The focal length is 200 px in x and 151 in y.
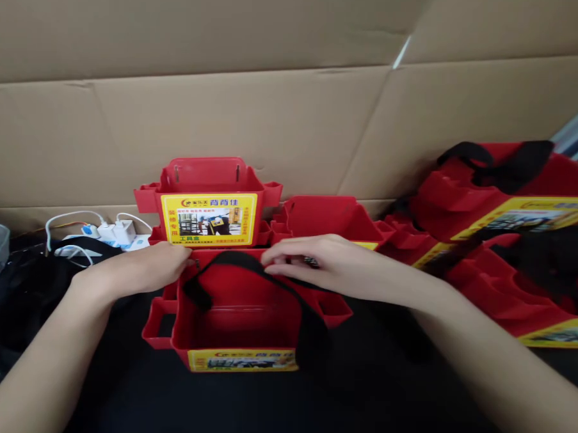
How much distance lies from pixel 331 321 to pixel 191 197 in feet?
0.797

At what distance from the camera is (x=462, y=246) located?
0.482 metres

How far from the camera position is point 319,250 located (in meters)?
0.196

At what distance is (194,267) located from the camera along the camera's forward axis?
0.230m

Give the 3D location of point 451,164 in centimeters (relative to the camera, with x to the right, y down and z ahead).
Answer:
(23.1, -10.5, 42.8)

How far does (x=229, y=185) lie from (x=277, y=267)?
218 millimetres

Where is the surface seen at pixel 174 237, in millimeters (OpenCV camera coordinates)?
(-157, 40, 259)

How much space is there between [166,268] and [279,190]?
21.5cm

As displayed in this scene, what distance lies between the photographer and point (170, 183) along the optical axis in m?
0.308

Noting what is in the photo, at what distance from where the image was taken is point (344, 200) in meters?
0.472

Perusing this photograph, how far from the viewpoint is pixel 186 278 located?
218 mm

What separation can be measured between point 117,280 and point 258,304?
233mm

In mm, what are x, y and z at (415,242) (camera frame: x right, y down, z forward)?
(201, 60, 454)

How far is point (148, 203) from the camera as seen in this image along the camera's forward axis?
0.752 ft

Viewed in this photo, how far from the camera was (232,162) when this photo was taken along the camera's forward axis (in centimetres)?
33.9

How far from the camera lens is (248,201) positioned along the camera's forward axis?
27.3 centimetres

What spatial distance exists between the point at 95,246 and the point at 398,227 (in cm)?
61.2
